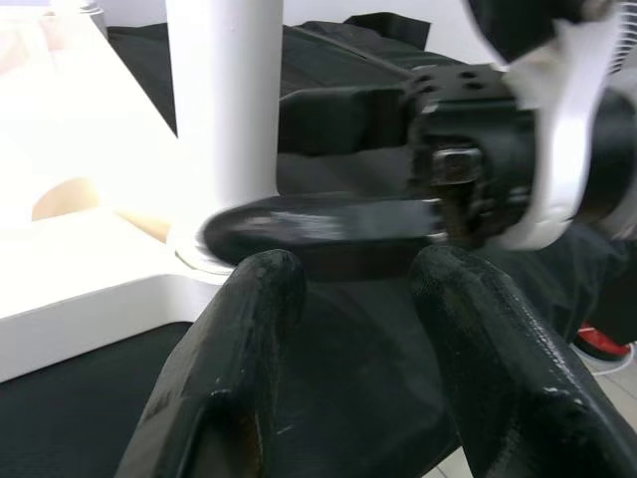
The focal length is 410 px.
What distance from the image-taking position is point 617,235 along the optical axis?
0.434 ft

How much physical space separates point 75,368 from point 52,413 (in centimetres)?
1.8

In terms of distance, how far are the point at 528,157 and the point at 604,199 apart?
0.035 meters

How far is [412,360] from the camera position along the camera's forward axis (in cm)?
17.8

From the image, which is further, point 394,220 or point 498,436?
point 394,220

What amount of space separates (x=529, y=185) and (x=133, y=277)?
146mm

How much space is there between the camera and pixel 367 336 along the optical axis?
18.5cm

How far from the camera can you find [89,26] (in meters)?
0.395

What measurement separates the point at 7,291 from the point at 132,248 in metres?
0.046

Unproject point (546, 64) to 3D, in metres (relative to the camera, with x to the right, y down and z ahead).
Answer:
(0.058, -0.046, 0.104)

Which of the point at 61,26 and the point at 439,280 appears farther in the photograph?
the point at 61,26

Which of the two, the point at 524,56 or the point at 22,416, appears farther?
the point at 22,416

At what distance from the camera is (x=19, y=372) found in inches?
5.98

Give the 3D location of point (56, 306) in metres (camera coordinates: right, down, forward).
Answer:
(-0.098, 0.024, 0.149)

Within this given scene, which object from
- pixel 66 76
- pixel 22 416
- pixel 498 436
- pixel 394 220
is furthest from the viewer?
pixel 66 76

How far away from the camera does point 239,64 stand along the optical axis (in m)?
0.118

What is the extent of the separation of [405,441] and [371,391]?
2.2 cm

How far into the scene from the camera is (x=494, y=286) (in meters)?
0.069

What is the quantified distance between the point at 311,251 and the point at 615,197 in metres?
0.095

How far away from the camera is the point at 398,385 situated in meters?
0.169

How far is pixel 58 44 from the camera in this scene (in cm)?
38.1

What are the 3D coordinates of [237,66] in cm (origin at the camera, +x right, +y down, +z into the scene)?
(-2.5, -5.1, 11.8)

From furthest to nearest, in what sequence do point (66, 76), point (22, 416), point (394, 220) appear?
1. point (66, 76)
2. point (22, 416)
3. point (394, 220)
